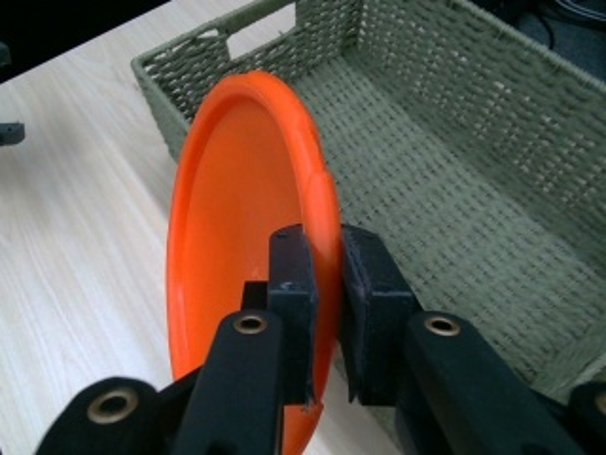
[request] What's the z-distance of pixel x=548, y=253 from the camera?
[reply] 14.7 in.
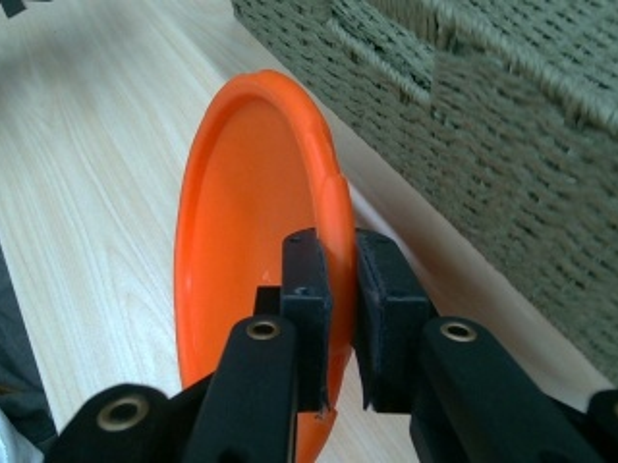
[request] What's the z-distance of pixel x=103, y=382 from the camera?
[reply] 9.4 in.
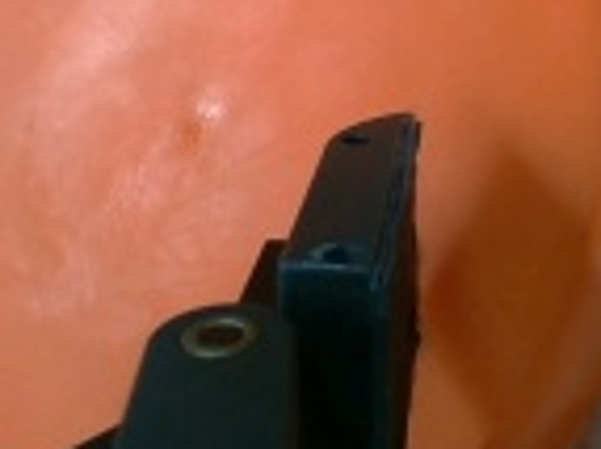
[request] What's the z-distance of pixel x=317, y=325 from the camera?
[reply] 2.8 in.
